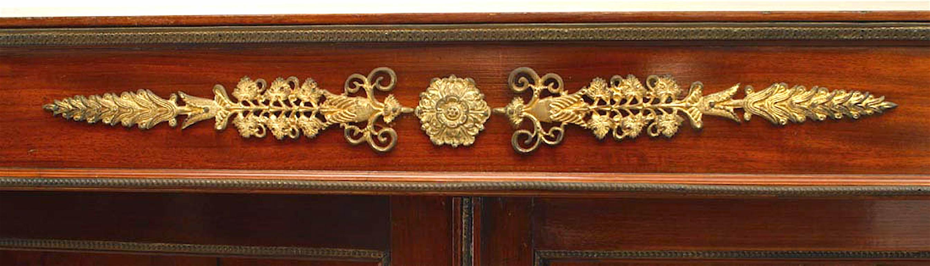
Query: Is the gilt bronze mount located at column 467, row 106 more in the foreground than the spot at column 496, row 216? True or false?
Result: True
Query: what is distance of the floral rosette medallion located at column 452, row 111 to the camera
Use mm. Roughly is fine. Leave out the unit.
Result: 698
Query: What's the depth to the spot at column 271, row 58? Use mm. Roughly is fine. Leave out the unit.
Result: 705
Query: Find the depth of the spot at column 159, row 177. Use mm. Roughly is fine. Leave out the unit.
Result: 716
Query: For this image, determine the depth of the spot at column 861, row 119. Use mm. Roughly is fine. Leave out the unit.
Result: 689
